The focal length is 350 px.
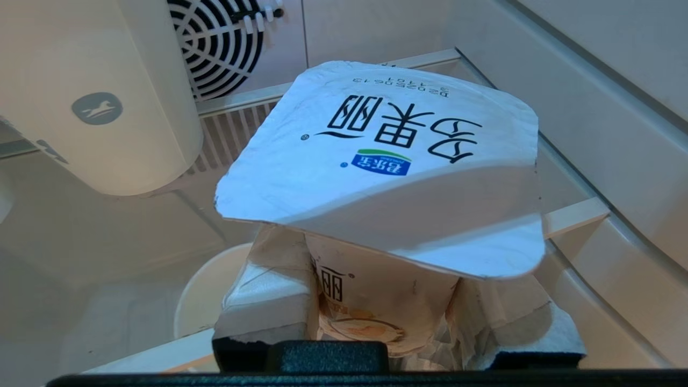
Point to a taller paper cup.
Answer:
(107, 97)

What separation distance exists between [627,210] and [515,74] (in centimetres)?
16.0

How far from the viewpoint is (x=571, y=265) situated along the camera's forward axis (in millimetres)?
323

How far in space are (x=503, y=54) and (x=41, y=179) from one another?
1.567 ft

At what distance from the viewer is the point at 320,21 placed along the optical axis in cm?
39.7

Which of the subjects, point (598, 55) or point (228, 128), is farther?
point (228, 128)

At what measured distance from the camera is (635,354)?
11.03 inches

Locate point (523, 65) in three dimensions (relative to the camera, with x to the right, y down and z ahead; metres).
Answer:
(0.167, -0.121, 0.323)

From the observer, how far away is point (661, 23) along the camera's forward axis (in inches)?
8.05

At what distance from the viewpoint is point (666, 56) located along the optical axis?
0.676 ft

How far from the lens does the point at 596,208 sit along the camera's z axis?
26.7cm

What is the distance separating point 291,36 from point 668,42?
0.333 meters

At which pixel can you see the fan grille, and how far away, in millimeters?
(220,43), 369 millimeters

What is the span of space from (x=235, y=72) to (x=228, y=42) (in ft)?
0.126

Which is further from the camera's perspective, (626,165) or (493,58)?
(493,58)

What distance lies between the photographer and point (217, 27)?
0.356 m

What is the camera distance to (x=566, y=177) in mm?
298

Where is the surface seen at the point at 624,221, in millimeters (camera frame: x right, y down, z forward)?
(216, 21, 267)

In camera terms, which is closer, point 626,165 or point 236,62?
point 626,165
